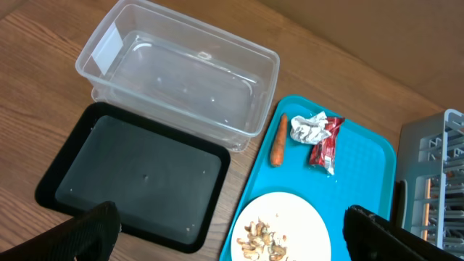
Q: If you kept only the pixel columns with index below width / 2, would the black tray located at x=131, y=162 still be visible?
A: yes
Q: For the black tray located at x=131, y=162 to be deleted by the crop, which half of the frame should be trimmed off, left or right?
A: left
